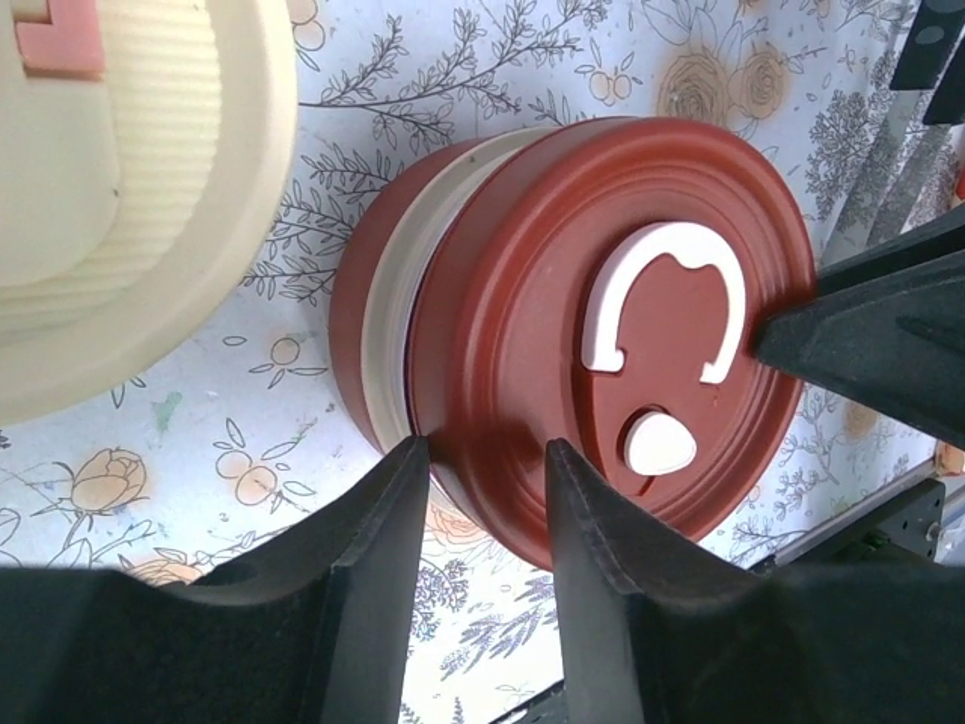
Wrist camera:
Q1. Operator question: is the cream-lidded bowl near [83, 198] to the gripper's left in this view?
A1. Yes

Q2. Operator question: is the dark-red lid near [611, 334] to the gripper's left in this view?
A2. No

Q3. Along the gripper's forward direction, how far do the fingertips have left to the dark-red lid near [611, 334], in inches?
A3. 0.7 in in the pointing direction.

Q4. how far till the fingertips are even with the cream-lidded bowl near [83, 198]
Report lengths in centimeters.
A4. Approximately 0.5 cm.

